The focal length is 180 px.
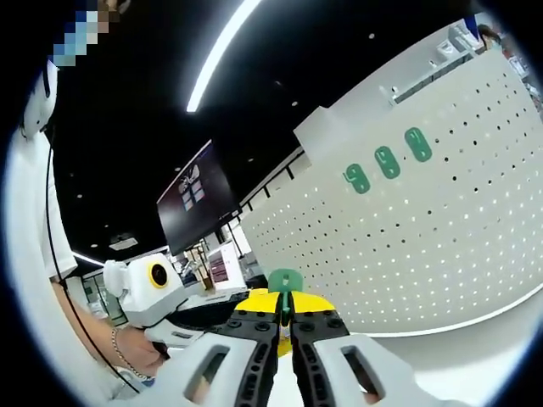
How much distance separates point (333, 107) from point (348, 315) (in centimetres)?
298.9

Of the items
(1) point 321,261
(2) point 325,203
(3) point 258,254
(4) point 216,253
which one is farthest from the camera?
(4) point 216,253

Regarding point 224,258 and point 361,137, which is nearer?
point 361,137

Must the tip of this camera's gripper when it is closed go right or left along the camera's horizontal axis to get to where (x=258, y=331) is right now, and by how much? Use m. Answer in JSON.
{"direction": "left", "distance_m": 0.021}

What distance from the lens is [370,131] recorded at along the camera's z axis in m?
0.209

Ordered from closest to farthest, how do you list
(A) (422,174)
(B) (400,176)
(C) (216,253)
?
(A) (422,174) → (B) (400,176) → (C) (216,253)

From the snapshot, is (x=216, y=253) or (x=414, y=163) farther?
(x=216, y=253)

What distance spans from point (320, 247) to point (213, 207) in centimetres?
52.5

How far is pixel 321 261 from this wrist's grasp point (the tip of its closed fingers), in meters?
0.222

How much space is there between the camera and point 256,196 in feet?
16.876

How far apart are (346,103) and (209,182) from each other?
103.13 inches

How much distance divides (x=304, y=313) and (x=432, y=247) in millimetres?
223

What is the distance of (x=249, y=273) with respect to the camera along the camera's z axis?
3309 millimetres

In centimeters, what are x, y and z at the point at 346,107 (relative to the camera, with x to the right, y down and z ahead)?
(101.6, -159.5, 237.9)

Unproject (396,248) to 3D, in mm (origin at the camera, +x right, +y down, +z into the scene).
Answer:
(169, 59, 221)

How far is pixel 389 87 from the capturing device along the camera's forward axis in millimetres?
1812

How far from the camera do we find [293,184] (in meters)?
0.334

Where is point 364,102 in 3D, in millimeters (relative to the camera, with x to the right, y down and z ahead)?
(1240, -1602, 2157)

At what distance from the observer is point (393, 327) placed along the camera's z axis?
0.238m

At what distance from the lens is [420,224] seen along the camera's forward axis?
18.9 cm

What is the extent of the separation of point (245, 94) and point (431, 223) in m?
2.594

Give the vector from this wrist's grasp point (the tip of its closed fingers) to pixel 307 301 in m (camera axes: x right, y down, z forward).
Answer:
(0.003, -0.004, -0.038)

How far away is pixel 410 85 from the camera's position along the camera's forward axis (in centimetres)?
126.5

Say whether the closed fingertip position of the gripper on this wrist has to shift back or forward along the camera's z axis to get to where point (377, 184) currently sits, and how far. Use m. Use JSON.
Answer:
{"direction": "forward", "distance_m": 0.097}

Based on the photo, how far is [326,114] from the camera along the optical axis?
2629 mm

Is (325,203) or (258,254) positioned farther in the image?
(258,254)

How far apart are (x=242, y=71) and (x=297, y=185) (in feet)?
7.344
